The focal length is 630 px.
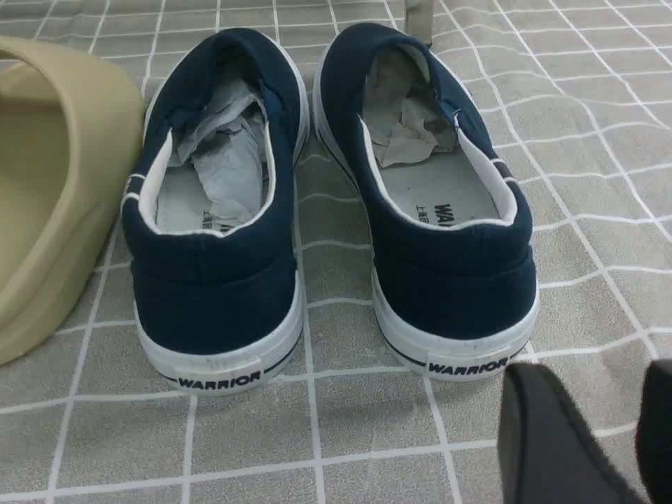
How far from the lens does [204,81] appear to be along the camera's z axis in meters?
0.309

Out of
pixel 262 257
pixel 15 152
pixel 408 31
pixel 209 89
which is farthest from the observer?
pixel 408 31

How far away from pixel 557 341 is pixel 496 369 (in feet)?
0.121

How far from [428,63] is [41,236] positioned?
0.196m

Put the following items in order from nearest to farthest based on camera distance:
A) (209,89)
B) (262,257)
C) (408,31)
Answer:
(262,257)
(209,89)
(408,31)

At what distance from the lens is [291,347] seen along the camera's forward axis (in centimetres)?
27.2

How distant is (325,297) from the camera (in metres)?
0.304

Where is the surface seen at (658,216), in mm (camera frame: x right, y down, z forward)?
(171, -19, 341)

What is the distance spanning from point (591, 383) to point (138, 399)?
188 millimetres

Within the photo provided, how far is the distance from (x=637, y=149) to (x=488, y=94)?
0.338 ft

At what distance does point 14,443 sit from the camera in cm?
24.9

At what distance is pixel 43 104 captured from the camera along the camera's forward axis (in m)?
0.384

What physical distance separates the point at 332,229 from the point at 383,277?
0.088 meters

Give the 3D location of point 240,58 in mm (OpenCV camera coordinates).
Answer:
(-49, -99, 325)

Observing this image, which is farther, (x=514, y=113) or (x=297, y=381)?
(x=514, y=113)

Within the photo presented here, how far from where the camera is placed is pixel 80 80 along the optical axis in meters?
0.347

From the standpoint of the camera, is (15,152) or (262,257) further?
(15,152)

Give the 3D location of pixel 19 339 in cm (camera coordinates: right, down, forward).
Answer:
(-13.8, 3.8, 27.7)

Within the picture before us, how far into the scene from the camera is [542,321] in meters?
0.289

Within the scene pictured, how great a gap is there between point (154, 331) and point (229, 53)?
155 millimetres

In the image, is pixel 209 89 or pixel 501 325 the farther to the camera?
pixel 209 89

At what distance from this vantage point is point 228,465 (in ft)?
0.787

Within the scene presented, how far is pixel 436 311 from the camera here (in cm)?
24.4
